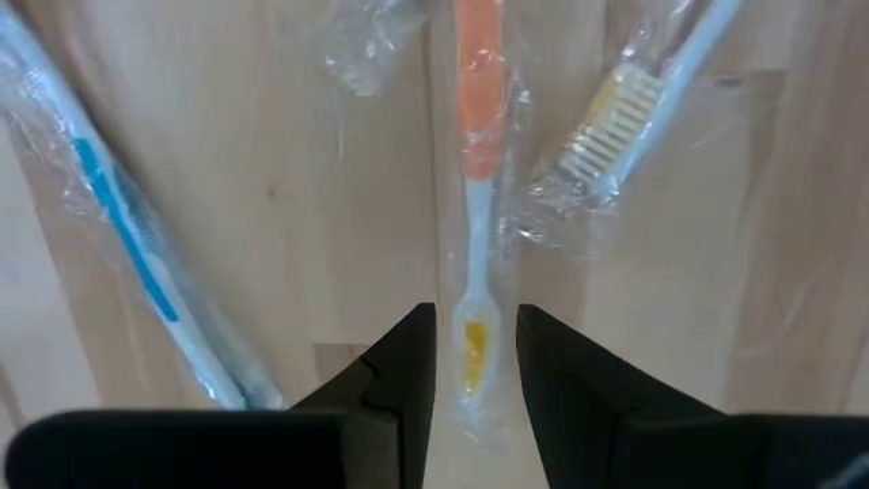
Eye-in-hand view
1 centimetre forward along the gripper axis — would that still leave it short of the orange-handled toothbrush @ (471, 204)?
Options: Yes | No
Yes
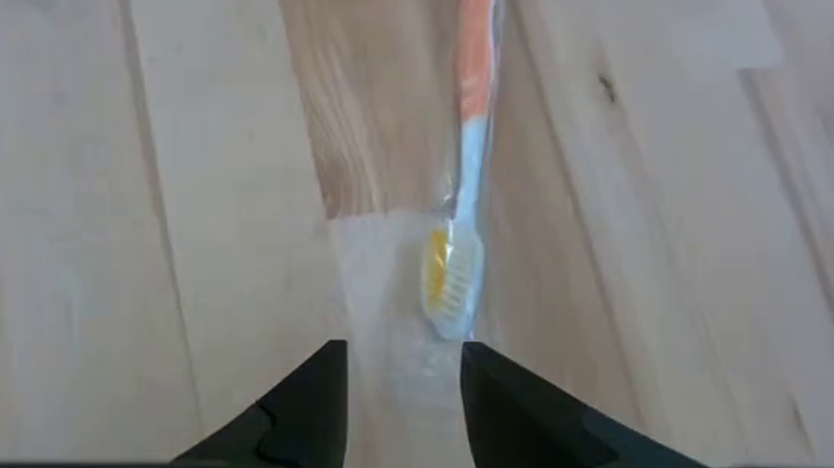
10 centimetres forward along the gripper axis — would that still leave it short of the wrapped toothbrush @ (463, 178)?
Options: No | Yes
No
